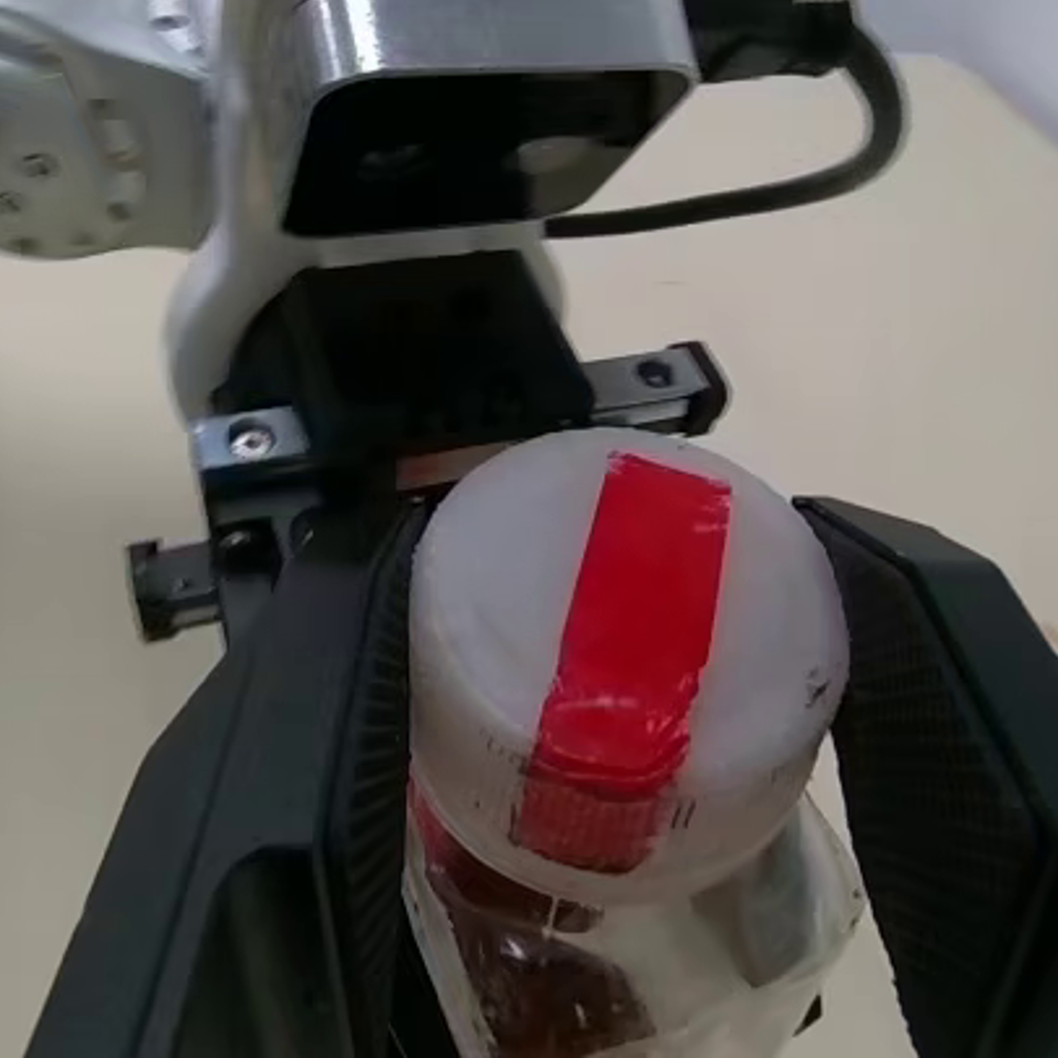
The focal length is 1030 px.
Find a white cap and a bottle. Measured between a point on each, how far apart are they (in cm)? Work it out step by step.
White cap: pixel (639, 824), depth ≈ 7.9 cm
Bottle: pixel (629, 882), depth ≈ 8.3 cm
Offset across the image ≈ 0.6 cm
Depth offset = 8.3 - 7.9 = 0.4 cm
Distance = sqrt(offset across the image^2 + depth offset^2) = sqrt(0.6^2 + 0.4^2) = 0.7 cm
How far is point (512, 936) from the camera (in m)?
0.099
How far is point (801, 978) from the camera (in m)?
0.104
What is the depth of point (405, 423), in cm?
13.7
